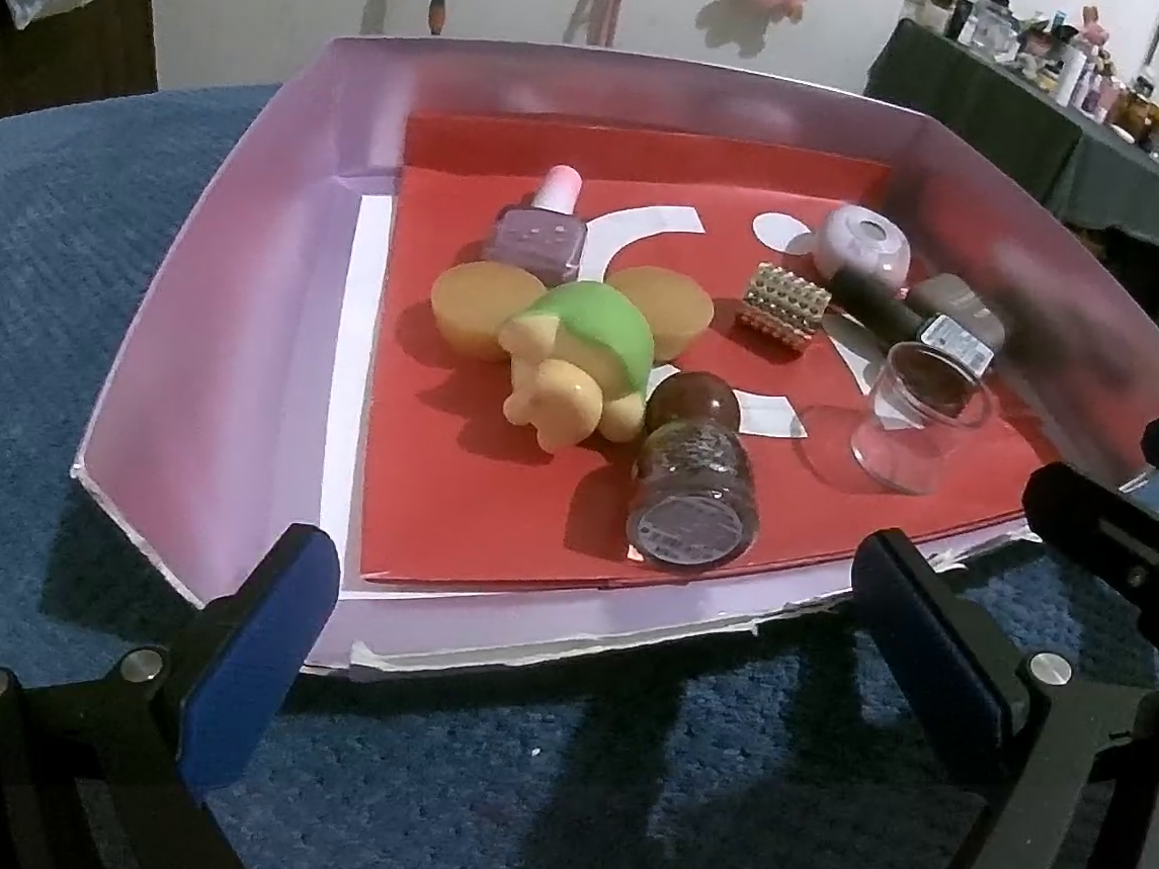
The horizontal direction the studded metal cap at 785,307 must move in the image to reach the lilac-walled tray at 224,357 is left.
In this picture, the dark nail polish bottle at 902,317 is positioned, with respect to the brown ball cap at 695,399, to the right.
Sliding the brown ball cap at 695,399 over to the lilac round case at 861,246 would move it in the image in this vertical direction: up.
The purple nail polish bottle at 543,231 is placed, relative to the lilac-walled tray at 224,357, to the right in this shot.
For the dark nail polish bottle at 902,317 to end up where the lilac round case at 861,246 is, the camera-frame move is 5 millimetres left, 32 millimetres up and 27 millimetres forward.
